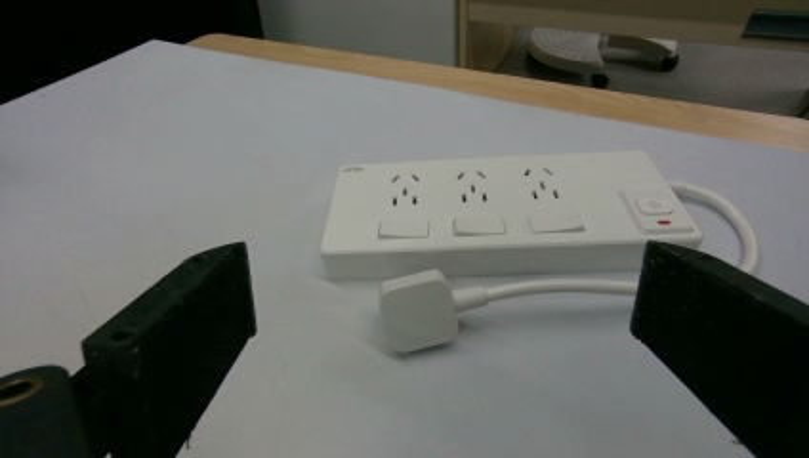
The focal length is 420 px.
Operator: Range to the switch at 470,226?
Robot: 24.0 cm
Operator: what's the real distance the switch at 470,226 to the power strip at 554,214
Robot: 5.0 cm
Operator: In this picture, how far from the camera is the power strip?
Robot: 24.2 cm
